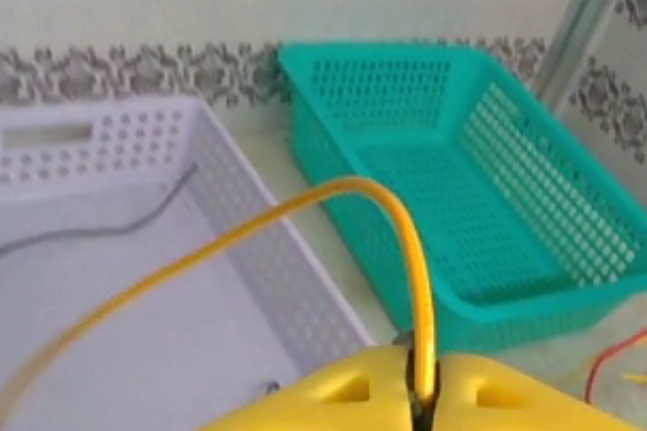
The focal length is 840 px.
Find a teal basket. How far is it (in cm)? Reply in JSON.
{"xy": [539, 244], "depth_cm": 83.1}
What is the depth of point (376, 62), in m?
0.85
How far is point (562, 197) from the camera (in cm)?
82.0
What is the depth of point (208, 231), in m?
0.70
